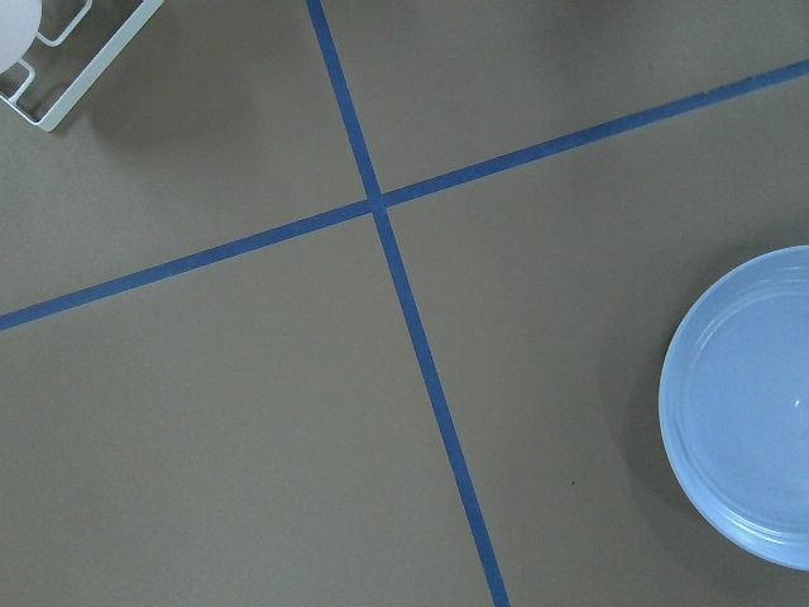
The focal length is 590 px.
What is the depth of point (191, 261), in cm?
39.7
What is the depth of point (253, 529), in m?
0.390
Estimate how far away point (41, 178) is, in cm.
40.3
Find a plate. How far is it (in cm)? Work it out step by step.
Location: (735, 382)
Opposite edges: (733, 269), (733, 540)
Size in pixels = 540 - 269 = 271 px
Real size ~ 17.0 cm
Distance = focal length * real size / size in pixels = 590 * 17.0 / 271 = 37.0 cm
